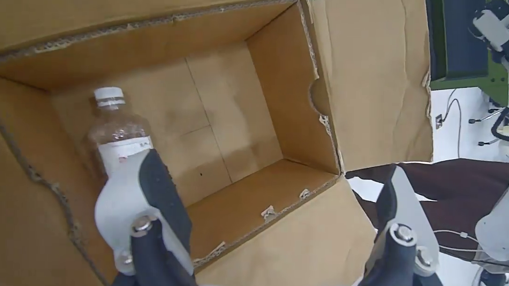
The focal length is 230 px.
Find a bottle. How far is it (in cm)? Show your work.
Pixel: (121, 134)
Edge pixels: (89, 139), (138, 115)
Span in pixels = √((138 − 89)² + (139 − 115)²) = 55 px
Physical span ≈ 6.4 cm
Depth = focal length × physical span / span in pixels = 230 × 6.4 / 55 = 26.8 cm
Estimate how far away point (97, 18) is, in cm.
15.9
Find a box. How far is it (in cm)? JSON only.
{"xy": [263, 92], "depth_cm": 40.6}
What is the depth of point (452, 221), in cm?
73.1
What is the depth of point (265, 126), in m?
0.422
